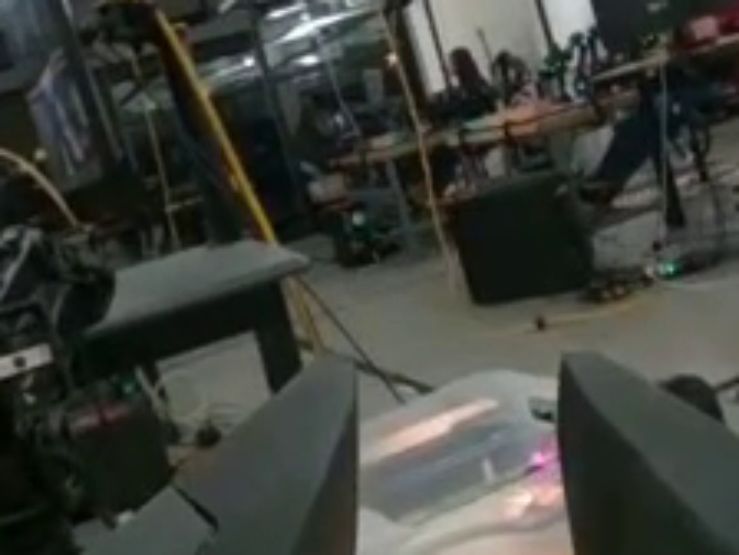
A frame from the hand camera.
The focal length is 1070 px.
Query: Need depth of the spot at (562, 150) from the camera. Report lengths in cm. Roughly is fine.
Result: Its depth is about 524 cm.
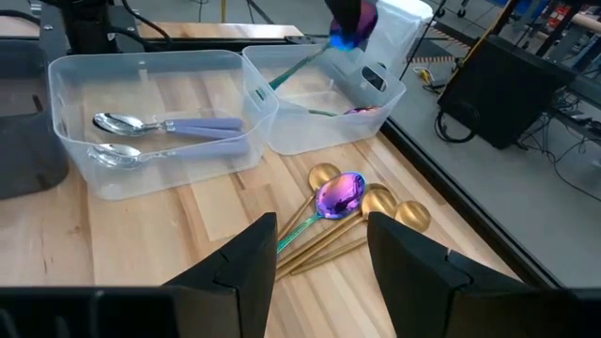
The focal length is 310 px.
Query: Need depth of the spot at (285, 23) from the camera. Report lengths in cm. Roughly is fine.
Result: Its depth is about 296 cm.
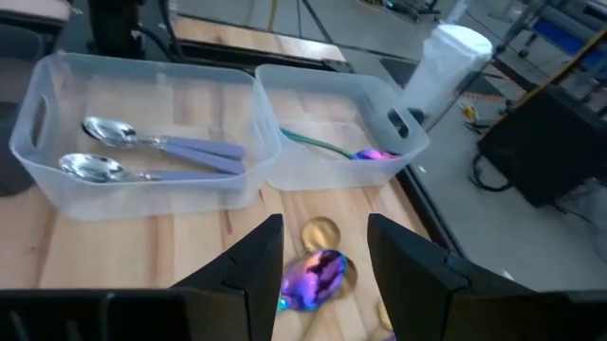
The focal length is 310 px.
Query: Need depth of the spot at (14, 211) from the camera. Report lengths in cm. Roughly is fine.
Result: Its depth is about 25 cm.
